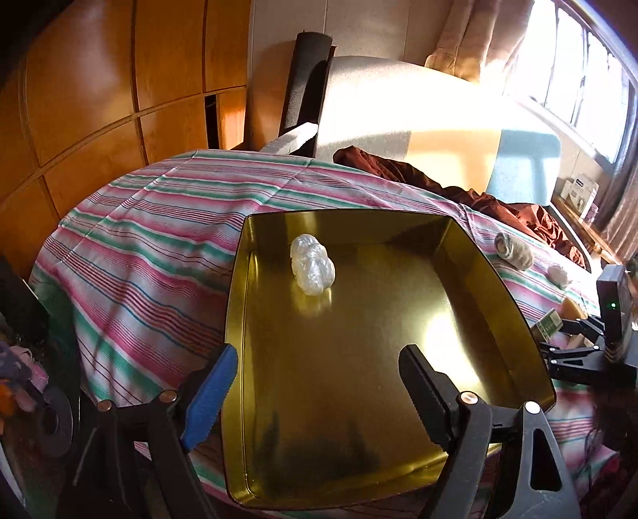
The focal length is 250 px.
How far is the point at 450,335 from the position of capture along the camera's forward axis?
0.231m

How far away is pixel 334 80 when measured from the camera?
0.756 m

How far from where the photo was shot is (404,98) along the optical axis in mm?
724

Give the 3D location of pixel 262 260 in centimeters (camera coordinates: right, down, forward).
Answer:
(-6.6, -2.2, 29.0)

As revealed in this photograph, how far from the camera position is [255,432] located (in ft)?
0.528

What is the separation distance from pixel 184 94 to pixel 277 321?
1.004 m

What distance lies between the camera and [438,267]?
30.1 centimetres

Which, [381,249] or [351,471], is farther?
[381,249]

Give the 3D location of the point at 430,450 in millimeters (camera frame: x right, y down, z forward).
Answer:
(95, 143, 152)

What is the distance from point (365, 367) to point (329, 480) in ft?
0.347

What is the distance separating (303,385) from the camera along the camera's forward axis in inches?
7.57

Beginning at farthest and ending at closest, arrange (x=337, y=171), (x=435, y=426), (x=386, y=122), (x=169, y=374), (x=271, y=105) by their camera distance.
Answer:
(x=271, y=105) > (x=386, y=122) > (x=337, y=171) > (x=169, y=374) > (x=435, y=426)

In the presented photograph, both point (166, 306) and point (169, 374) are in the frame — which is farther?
point (166, 306)

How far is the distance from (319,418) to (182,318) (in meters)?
0.167

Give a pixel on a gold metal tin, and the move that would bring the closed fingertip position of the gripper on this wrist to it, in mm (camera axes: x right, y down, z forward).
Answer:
(471, 256), offset (195, -64, 135)

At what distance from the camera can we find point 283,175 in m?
0.460

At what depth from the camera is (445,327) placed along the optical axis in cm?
23.8

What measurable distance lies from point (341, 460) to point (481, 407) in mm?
136
